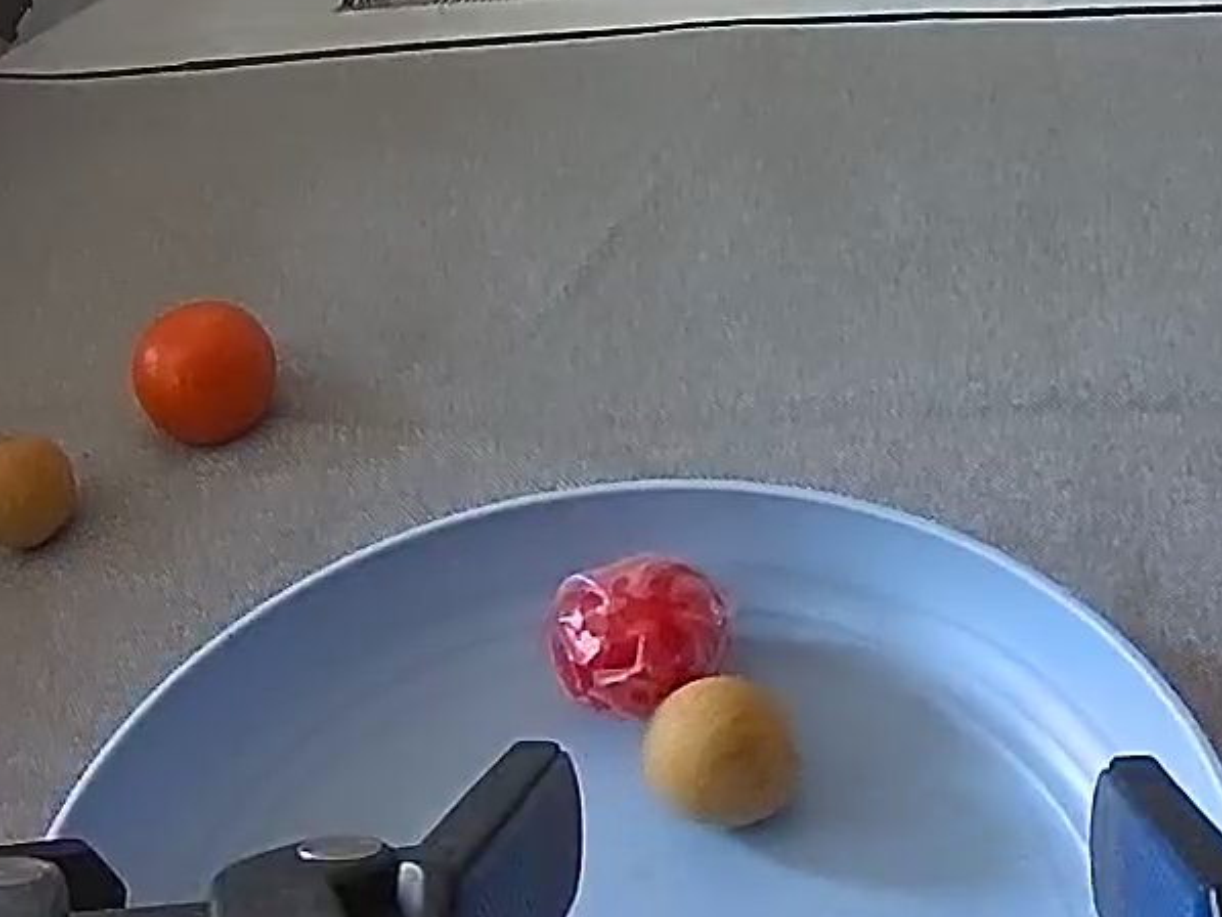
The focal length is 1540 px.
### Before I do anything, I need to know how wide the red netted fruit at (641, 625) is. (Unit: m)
0.032 meters

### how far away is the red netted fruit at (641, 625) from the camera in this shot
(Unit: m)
0.264 meters

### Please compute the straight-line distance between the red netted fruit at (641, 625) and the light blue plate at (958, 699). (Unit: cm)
5.7 centimeters

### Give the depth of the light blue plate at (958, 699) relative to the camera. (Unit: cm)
26.7 centimeters

